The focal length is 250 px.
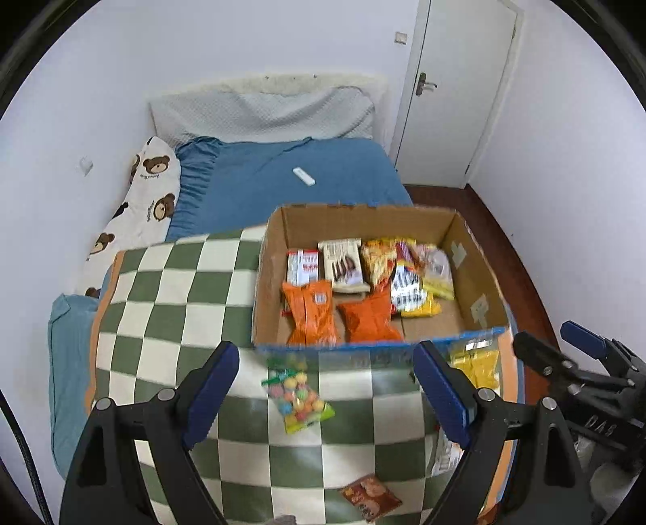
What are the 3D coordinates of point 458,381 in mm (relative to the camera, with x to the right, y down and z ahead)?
(51, 41, 77)

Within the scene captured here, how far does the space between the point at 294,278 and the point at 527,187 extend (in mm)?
1902

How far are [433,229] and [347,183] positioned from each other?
31.72 inches

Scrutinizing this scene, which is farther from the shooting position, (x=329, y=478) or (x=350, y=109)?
(x=350, y=109)

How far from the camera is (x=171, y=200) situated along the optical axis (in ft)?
3.24

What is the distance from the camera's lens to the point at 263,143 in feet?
4.36

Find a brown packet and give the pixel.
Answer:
(372,497)

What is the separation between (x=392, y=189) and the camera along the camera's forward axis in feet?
3.77

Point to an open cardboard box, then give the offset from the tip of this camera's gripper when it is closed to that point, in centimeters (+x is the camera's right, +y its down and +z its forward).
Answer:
[477, 279], offset (24.9, -2.5, 21.5)

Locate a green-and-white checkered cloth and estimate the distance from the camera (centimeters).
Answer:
(170,307), 38.1 centimeters

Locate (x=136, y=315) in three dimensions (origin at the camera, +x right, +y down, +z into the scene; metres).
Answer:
(-0.346, 0.078, 0.365)

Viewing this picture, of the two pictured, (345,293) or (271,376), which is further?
(345,293)

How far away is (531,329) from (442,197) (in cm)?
130.5

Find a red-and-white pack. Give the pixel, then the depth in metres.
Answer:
[301, 267], 0.433 metres

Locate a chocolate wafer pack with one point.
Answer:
[343,265]

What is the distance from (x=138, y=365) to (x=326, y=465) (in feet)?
1.11

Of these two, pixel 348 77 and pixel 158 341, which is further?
pixel 348 77

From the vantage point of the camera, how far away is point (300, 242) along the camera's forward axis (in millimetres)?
457

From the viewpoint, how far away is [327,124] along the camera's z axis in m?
1.36

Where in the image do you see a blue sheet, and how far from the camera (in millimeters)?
(283, 182), 1139 millimeters

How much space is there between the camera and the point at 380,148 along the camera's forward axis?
4.578ft

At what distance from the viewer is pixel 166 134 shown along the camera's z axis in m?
1.17

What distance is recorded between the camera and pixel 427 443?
278 mm
